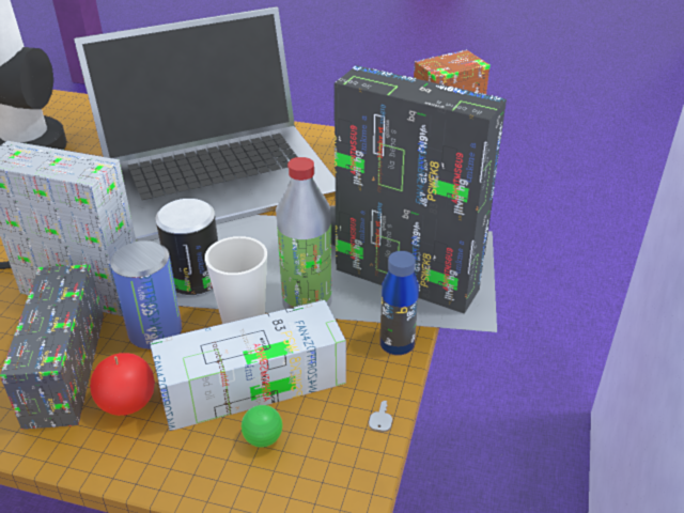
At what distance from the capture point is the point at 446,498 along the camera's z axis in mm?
1471

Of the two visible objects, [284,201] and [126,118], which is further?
[126,118]

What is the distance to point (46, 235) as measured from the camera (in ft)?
3.04

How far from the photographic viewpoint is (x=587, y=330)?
1834 mm

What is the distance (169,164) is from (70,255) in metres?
0.35

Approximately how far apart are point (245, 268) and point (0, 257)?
385mm

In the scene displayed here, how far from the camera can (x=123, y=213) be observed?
92.8 centimetres

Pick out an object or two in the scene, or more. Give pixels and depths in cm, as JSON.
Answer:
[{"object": "bottle", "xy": [399, 305], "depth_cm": 87.0}, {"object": "box", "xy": [415, 180], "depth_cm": 89.5}, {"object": "can", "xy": [146, 292], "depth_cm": 87.0}]

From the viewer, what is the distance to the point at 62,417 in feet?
2.71

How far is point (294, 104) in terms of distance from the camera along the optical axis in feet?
9.07

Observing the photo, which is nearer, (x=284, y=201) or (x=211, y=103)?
(x=284, y=201)

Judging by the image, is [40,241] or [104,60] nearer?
[40,241]

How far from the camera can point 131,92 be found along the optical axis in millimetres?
1221

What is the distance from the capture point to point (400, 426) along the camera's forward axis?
835 mm

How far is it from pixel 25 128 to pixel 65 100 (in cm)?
22.1

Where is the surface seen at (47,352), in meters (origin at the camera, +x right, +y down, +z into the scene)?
(-0.311, 0.101, 0.806)

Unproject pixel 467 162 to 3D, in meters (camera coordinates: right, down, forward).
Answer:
(0.140, -0.104, 0.847)

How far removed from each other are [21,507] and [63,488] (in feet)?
2.60
